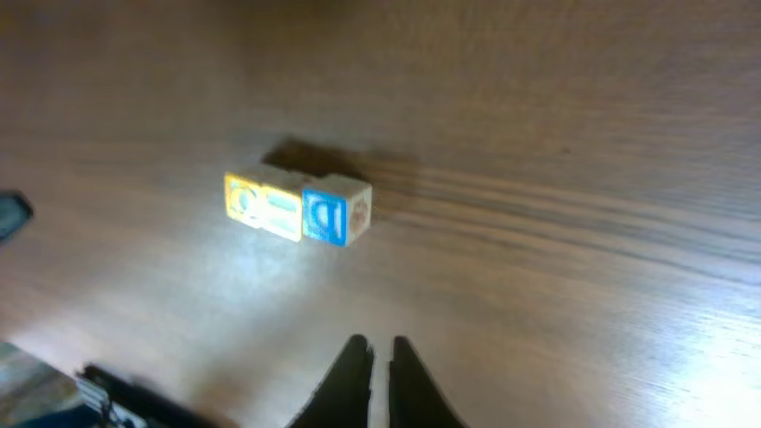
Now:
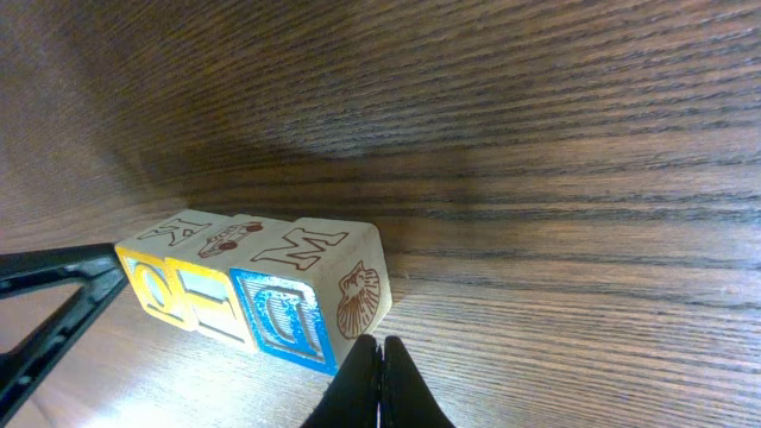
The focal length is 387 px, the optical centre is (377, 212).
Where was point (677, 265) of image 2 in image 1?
[483, 224]
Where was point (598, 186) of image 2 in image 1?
[462, 191]
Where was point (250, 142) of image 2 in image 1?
[317, 138]
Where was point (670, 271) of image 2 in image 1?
[480, 226]
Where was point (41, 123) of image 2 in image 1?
[160, 86]
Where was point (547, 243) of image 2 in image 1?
[442, 210]
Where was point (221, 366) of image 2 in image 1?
[241, 265]
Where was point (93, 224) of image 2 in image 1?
[171, 157]
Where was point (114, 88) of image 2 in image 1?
[237, 88]
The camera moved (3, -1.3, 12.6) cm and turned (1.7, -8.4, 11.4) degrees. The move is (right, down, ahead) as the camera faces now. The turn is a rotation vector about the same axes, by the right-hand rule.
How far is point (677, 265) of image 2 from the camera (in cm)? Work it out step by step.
Match in image 1: (483, 224)
Lens distortion: small
Without the rotation = (483, 224) rotated by (-1.7, 8.4, -11.4) degrees = (548, 208)
Disparity in x = 548 - 677 = -129 px
Pixels from centre = 548 - 377 = 171 px
Depth = (focal length × move right - pixels from centre × move ahead) / disparity = (387 × 3 - 171 × 12.6) / (-129) = (1161 - 2154.6) / (-129) = -993.6 / (-129) = 7.7 cm
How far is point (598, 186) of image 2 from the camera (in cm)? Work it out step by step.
Match in image 1: (462, 191)
Lens distortion: small
Without the rotation = (462, 191) rotated by (-1.7, 8.4, -11.4) degrees = (518, 179)
Disparity in x = 518 - 598 = -80 px
Pixels from centre = 518 - 377 = 141 px
Depth = (focal length × move right - pixels from centre × move ahead) / disparity = (387 × 3 - 141 × 12.6) / (-80) = (1161 - 1776.6) / (-80) = -615.6 / (-80) = 7.7 cm
